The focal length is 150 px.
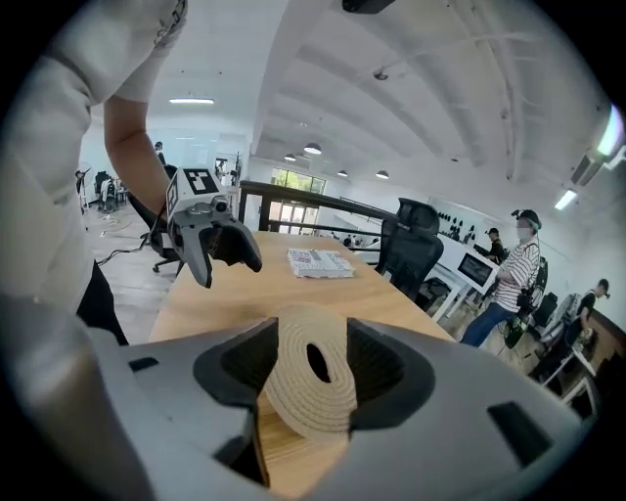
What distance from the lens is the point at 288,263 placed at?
22.73 inches

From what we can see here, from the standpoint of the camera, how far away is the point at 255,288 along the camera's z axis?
0.404 meters

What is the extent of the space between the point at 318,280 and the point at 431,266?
0.708 metres

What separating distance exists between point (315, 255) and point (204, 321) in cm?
45.3

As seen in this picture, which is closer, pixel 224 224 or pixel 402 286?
pixel 224 224

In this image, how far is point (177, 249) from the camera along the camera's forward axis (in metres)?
0.200

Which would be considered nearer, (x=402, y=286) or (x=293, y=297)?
(x=293, y=297)

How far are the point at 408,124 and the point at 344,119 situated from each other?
5.996 ft

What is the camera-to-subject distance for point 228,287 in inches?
14.75

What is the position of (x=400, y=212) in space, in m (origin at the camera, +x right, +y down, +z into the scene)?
(0.597, -0.243, 0.900)

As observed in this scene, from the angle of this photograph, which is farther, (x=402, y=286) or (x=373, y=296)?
(x=402, y=286)

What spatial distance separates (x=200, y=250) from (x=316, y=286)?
374 mm

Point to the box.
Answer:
(310, 392)

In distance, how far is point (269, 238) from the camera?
78.1 centimetres

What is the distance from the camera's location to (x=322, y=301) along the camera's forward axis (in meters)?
0.421

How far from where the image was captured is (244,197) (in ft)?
2.755

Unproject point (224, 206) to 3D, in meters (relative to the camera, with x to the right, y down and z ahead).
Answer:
(-0.151, -0.072, 0.229)

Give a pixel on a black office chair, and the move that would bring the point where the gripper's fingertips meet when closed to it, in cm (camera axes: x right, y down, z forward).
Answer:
[411, 250], offset (63.9, -3.9, 73.5)

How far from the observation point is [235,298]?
34.6 cm
